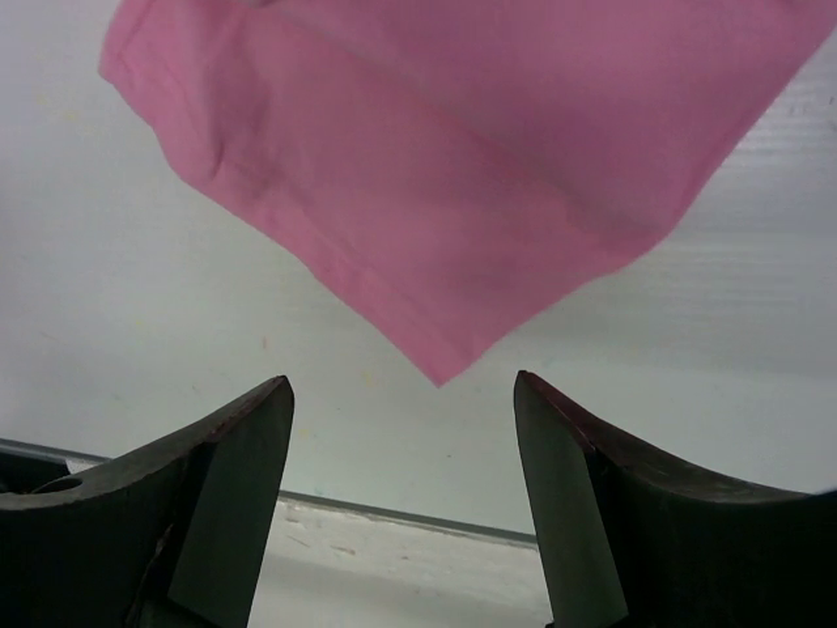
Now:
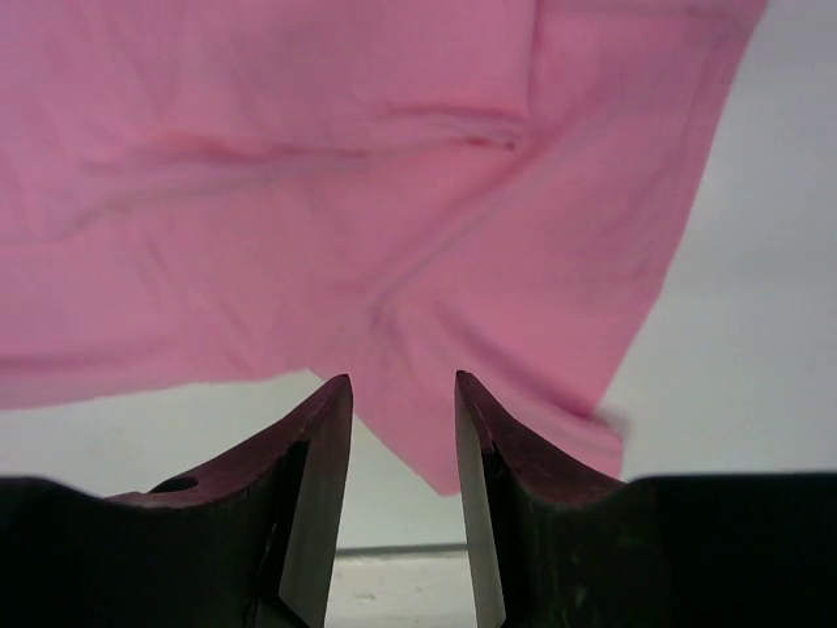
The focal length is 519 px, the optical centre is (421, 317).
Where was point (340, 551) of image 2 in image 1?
[318, 500]
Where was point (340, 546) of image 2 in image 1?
[323, 494]
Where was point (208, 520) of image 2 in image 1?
on the gripper
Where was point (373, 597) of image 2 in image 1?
[353, 551]
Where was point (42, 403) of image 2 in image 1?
out of view
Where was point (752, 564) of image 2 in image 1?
on the gripper
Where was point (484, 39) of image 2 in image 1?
out of view
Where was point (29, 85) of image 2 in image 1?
out of view
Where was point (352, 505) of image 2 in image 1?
[343, 457]
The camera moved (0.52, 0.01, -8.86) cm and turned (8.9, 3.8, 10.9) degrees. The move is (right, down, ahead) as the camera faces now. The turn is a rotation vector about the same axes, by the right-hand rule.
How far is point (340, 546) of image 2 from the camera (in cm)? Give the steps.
Match in image 1: (323, 494)
Lens distortion: small
With the camera's turn undone = (323, 494) rotated by (-8.9, -3.8, -10.9) degrees = (325, 613)
Parallax in y = 613 - 546 = 67 px
Pixels from centre = 613 - 317 = 296 px
Depth = (focal length × move down - pixels from centre × move ahead) / parallax = (519 × 0.01 - 296 × (-8.86)) / 67 = (5.19 - (-2622.56)) / 67 = 2627.75 / 67 = 39.2 cm
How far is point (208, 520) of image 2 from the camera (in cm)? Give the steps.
Match in image 1: it moves with the camera, so can't triangulate
Estimated depth ≈ 5.2 cm
